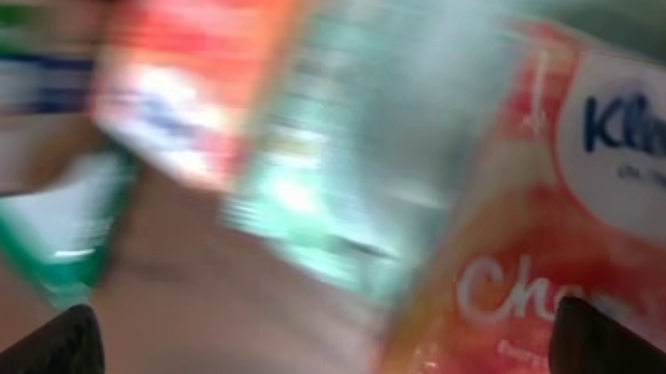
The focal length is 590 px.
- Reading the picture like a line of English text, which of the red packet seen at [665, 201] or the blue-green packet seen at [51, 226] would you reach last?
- the red packet
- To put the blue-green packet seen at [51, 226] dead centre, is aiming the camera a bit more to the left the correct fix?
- yes
